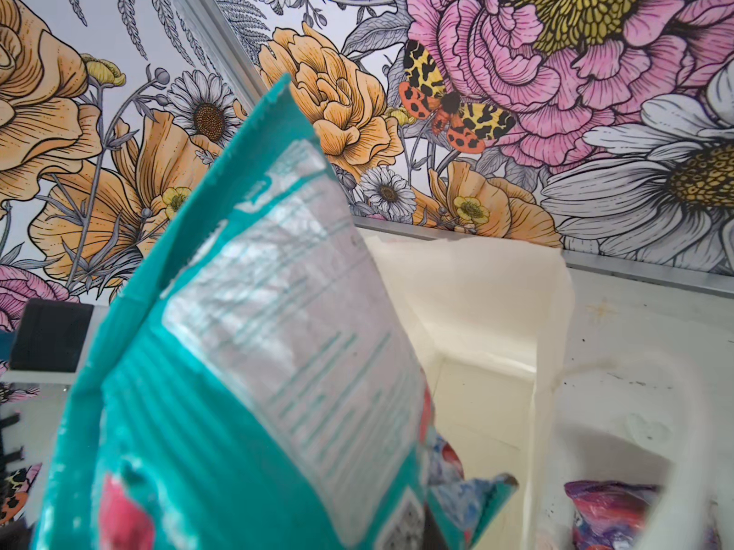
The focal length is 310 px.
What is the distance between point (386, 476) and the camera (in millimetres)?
74

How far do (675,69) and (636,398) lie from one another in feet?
0.96

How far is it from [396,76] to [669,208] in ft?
1.15

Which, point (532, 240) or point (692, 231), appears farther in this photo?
point (532, 240)

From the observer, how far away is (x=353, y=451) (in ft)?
0.23

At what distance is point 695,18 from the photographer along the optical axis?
0.824 feet

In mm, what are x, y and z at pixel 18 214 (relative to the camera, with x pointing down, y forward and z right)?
(-72, 380, -445)

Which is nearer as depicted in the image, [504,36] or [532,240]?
[504,36]

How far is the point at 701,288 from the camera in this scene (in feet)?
1.25

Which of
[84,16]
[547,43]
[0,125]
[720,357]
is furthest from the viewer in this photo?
[84,16]

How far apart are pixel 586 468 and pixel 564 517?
0.169 feet

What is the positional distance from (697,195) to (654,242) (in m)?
0.08

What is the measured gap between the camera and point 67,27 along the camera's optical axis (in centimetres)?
38.8

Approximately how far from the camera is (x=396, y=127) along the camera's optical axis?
1.578 feet

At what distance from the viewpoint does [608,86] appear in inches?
12.11

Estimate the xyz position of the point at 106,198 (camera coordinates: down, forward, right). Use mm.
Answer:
(-105, 445, -385)

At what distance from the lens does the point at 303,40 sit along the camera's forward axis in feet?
1.48

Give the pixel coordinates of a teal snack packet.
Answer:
(258, 356)
